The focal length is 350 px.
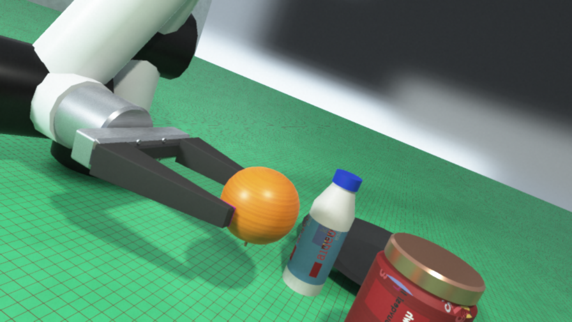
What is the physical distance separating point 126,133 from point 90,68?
10.9 cm

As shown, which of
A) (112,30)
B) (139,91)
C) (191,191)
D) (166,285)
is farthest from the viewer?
(139,91)

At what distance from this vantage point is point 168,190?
28.0 centimetres

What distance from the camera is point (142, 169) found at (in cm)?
28.2

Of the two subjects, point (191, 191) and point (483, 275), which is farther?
point (483, 275)

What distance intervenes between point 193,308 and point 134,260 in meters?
0.08

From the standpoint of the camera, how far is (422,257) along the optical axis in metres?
0.24

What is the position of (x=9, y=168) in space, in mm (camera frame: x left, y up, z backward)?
(316, -8, -402)

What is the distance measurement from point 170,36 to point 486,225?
3.840ft

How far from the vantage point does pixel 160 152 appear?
362mm

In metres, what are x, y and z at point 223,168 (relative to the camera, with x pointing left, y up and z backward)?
(0.065, -0.008, -0.365)

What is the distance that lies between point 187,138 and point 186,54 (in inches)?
5.98

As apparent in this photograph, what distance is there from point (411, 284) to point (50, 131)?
0.36 m

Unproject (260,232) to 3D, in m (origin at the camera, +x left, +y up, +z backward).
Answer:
(0.021, -0.057, -0.281)

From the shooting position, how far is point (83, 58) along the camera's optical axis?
37.5 centimetres

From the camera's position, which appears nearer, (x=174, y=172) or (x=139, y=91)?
(x=174, y=172)

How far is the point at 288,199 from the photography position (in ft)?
0.94

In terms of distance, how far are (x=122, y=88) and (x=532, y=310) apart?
0.74 meters

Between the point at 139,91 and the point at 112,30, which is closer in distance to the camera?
the point at 112,30

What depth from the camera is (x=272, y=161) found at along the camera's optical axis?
2.953 feet

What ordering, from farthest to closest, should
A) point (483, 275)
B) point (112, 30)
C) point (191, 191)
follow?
point (483, 275) > point (112, 30) > point (191, 191)

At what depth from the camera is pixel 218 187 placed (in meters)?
0.59

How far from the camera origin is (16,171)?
15.79 inches
